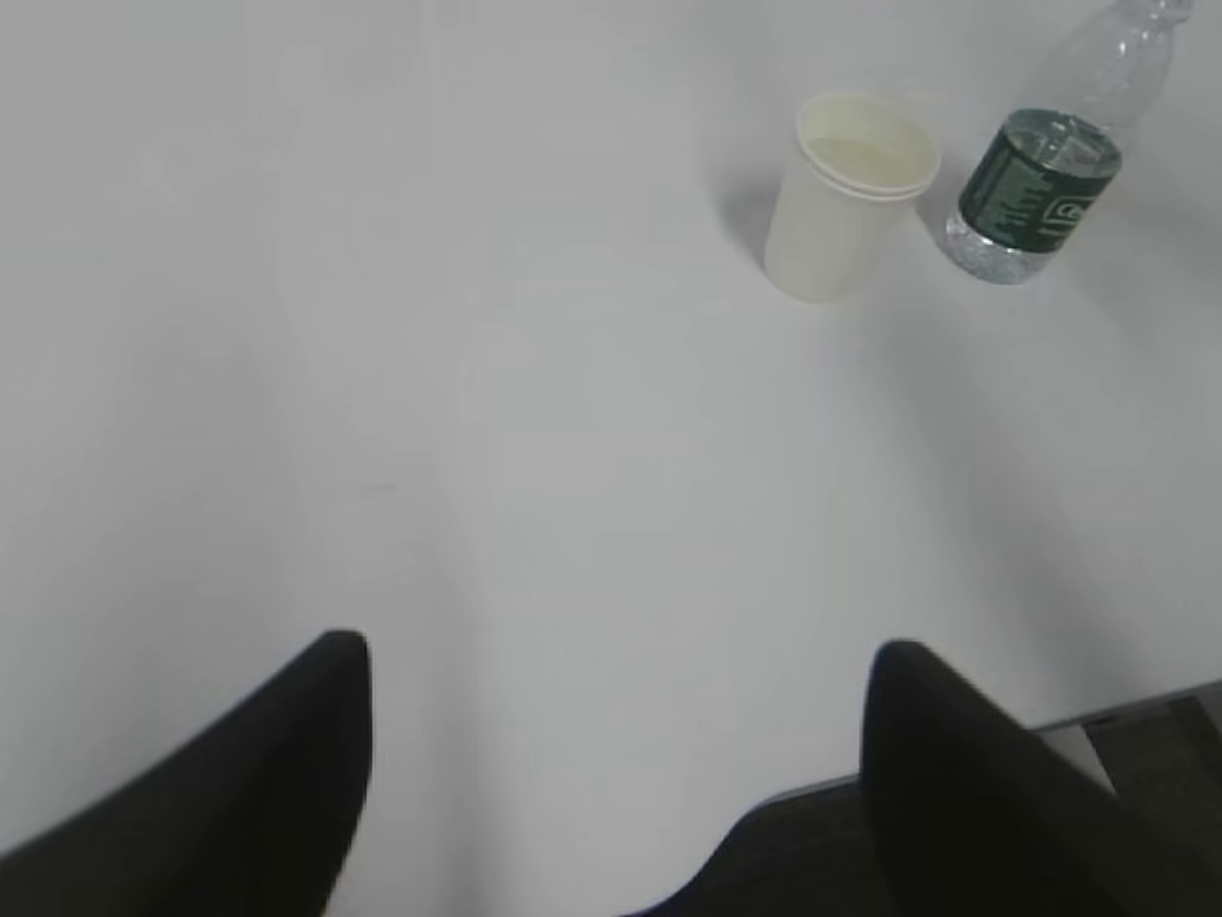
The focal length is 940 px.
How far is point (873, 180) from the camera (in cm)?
43.7
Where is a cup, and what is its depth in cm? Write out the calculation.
Pixel: (863, 157)
Edges: (829, 300), (879, 96)
Size in the image = √((879 - 829)² + (300 - 96)²) = 210 px
Real size ≈ 9.9 cm
Distance from the camera = focal length × real size / size in the image = 940 × 9.9 / 210 = 44.3 cm
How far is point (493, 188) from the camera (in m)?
0.503
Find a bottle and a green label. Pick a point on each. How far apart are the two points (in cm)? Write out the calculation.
Bottle: pixel (1054, 157), depth ≈ 45.1 cm
Green label: pixel (1024, 205), depth ≈ 47.0 cm
Difference across the image ≈ 1.9 cm
Depth difference = 47.0 - 45.1 = 1.9 cm
Total distance = √(difference across the image² + depth difference²) = √(1.9² + 1.9²) = 2.7 cm
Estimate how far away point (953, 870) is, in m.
0.090
